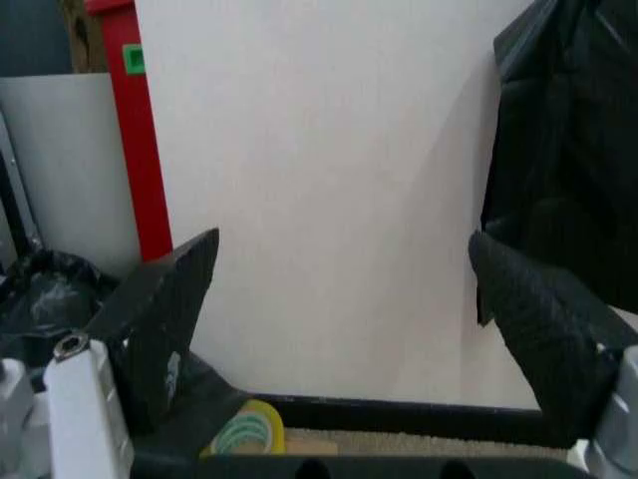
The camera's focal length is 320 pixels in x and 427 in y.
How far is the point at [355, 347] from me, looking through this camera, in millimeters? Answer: Looks like 553 mm.
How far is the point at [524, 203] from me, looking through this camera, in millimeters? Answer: Looks like 381 mm.
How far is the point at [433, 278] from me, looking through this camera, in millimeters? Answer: Looks like 505 mm.
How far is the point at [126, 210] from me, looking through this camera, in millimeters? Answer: Looks like 765 mm.
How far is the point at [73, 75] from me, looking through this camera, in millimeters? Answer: Looks like 674 mm.
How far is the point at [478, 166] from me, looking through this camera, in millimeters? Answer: Looks like 454 mm.
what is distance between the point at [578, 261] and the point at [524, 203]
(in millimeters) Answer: Somewhere around 90 mm.
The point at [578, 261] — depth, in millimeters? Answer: About 392 mm.
